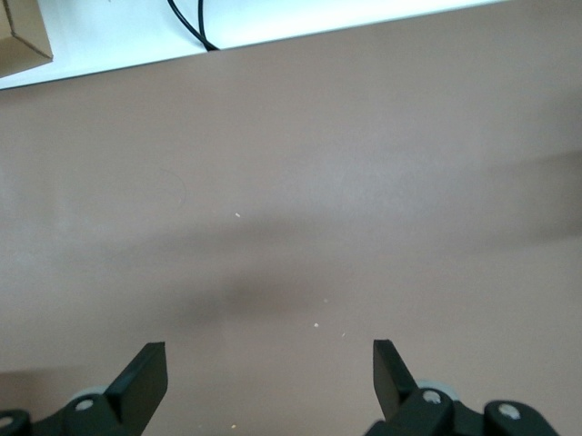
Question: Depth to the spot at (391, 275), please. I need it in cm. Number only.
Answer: 44.6

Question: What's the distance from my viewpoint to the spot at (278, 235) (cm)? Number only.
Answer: 45.2

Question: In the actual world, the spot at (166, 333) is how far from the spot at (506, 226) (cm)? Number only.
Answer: 45.8

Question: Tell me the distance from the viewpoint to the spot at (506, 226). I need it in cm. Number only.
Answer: 43.7

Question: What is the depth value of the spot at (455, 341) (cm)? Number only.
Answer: 44.4

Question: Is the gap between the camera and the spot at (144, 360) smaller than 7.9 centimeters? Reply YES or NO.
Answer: NO.

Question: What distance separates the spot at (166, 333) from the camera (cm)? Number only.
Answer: 46.3

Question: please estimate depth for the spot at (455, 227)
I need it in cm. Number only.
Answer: 44.0

